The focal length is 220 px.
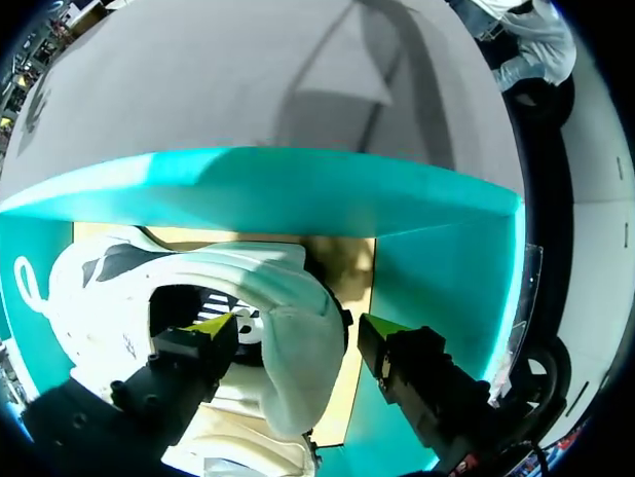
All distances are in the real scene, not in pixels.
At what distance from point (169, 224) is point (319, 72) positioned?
0.670ft

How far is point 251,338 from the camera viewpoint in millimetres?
120

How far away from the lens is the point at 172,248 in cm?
16.1

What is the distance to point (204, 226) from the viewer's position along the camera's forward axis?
143 millimetres

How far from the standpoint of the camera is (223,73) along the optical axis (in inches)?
6.56

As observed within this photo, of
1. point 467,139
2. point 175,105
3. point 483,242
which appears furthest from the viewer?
point 467,139

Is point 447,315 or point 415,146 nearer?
point 447,315

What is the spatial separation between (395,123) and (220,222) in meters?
0.19

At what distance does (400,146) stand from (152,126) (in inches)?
10.23

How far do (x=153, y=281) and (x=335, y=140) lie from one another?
0.18 m

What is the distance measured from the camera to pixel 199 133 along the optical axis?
167 mm

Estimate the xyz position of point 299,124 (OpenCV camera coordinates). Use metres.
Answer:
(-0.015, -0.103, 0.178)

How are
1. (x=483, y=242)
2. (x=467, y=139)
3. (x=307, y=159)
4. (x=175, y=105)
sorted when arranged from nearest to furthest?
(x=307, y=159), (x=483, y=242), (x=175, y=105), (x=467, y=139)

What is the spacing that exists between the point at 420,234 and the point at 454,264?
0.03 metres

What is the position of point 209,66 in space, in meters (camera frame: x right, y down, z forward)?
(-0.119, -0.194, 0.164)

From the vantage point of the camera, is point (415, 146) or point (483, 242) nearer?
point (483, 242)

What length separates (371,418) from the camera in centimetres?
13.9

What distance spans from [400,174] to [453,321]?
76mm

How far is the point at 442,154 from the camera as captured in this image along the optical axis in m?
0.20

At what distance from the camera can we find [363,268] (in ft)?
0.60

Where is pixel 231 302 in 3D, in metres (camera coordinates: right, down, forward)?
(-0.053, 0.040, 0.123)

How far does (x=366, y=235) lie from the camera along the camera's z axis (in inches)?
6.31

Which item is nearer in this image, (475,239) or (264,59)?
(475,239)
